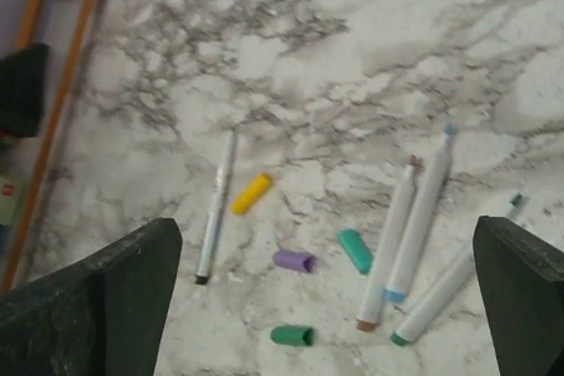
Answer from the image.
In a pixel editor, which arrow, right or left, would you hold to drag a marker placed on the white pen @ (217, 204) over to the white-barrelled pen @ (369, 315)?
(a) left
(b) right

b

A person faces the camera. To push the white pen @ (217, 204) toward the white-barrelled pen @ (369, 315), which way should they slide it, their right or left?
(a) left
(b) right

a

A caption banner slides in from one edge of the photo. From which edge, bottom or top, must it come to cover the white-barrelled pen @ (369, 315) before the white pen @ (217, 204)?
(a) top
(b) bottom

b

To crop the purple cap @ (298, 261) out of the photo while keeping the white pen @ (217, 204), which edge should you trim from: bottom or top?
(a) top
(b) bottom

b

